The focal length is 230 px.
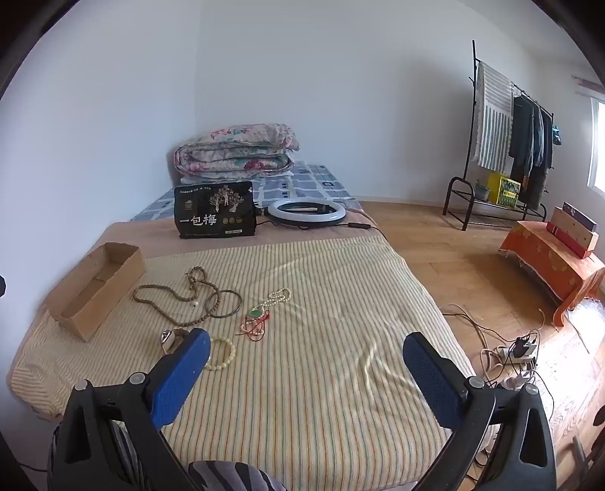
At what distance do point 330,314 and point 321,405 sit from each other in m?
0.165

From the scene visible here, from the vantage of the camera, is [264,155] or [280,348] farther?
[264,155]

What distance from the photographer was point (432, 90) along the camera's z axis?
4.423ft

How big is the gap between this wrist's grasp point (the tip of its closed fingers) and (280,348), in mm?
221

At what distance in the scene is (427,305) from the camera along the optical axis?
1.338ft

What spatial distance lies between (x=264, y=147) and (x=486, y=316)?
141.3 centimetres

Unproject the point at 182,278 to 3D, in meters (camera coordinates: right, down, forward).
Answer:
(-0.266, 0.033, 0.455)

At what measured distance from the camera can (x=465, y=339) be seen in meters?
0.689

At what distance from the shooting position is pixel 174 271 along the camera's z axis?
475mm

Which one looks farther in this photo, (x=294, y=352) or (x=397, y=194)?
(x=397, y=194)

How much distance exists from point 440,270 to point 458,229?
0.741 metres

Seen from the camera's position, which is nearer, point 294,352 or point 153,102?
point 294,352

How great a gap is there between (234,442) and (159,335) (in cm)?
22.1

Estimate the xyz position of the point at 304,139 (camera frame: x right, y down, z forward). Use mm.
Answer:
(-3, -940, 1589)

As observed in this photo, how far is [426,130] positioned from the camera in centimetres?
156.5

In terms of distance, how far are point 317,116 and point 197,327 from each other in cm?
168.5

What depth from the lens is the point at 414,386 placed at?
0.267 metres

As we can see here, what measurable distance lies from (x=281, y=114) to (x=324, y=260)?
146.3 centimetres

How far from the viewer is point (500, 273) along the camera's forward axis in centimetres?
103.9

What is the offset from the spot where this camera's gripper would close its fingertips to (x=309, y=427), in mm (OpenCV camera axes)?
(4, 158, 97)

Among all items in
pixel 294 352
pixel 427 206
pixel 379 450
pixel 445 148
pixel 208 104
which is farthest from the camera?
pixel 427 206

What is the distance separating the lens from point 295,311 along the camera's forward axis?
0.392 m

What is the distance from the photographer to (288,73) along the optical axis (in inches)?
50.40

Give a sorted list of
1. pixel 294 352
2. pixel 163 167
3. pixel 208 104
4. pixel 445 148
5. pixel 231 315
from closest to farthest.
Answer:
pixel 294 352 < pixel 231 315 < pixel 163 167 < pixel 208 104 < pixel 445 148

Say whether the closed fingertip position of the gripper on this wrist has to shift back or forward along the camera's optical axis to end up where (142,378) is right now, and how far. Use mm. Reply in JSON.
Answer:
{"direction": "back", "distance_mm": 69}

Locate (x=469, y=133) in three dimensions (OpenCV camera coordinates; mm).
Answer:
(1559, -1234, 1545)

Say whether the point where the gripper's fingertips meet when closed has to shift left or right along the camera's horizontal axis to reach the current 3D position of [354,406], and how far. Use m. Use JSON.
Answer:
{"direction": "right", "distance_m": 0.061}
